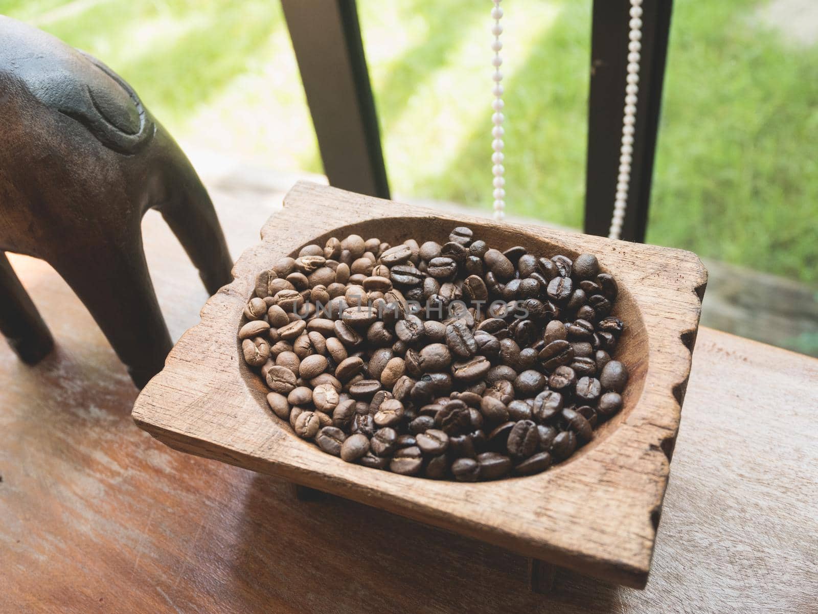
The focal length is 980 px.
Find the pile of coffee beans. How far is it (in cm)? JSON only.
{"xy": [438, 355], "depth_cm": 32.8}
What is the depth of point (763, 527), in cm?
34.7
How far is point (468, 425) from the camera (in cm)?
31.1
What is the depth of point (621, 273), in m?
0.345
